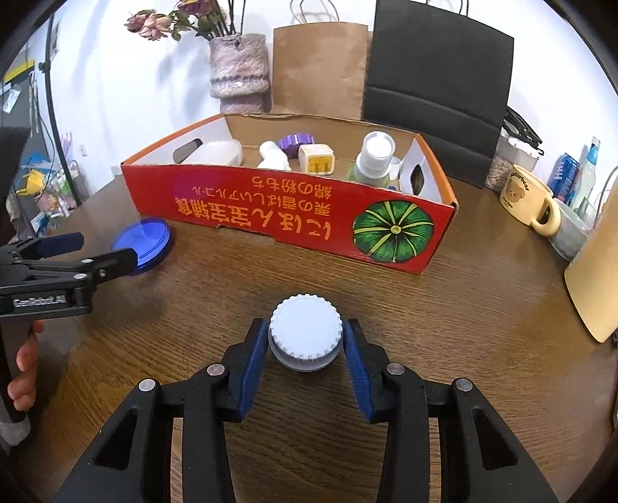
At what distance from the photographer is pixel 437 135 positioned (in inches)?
12.70

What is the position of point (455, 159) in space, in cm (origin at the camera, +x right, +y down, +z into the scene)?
(26.7, -18.2, 33.6)

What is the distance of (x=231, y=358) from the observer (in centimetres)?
8.1

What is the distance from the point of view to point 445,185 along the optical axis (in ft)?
0.509

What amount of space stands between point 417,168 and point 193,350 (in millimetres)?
285

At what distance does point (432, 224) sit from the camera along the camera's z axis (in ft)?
0.481

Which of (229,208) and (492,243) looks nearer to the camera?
(229,208)

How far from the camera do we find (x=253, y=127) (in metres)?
0.349

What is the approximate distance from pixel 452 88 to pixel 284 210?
1.204 feet

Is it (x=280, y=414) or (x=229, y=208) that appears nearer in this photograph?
(x=280, y=414)

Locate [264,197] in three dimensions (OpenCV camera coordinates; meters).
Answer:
(-0.032, -0.049, 0.173)

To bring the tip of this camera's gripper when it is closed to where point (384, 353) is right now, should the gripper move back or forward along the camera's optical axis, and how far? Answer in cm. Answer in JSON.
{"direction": "back", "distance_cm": 4.3}

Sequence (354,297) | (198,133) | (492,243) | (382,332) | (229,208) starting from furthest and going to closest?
(198,133), (492,243), (229,208), (354,297), (382,332)

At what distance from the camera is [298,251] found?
200 millimetres

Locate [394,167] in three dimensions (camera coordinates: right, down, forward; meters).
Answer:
(0.123, -0.131, 0.297)

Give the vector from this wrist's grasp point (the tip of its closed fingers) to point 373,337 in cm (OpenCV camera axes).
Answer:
(4.3, 1.3, 1.6)

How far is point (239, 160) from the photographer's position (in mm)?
302

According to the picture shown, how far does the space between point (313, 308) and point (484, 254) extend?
217mm

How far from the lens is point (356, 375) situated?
8.2cm

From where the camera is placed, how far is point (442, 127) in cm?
31.0

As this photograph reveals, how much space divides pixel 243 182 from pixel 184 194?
7.1 cm

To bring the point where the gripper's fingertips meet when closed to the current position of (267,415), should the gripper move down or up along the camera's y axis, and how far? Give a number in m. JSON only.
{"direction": "down", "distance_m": 0.048}

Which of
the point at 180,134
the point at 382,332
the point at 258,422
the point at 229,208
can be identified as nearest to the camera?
the point at 258,422

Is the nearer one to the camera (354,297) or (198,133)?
(354,297)

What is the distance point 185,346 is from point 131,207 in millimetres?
236

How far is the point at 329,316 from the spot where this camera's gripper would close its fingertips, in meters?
0.018

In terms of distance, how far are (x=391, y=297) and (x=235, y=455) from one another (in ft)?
0.490
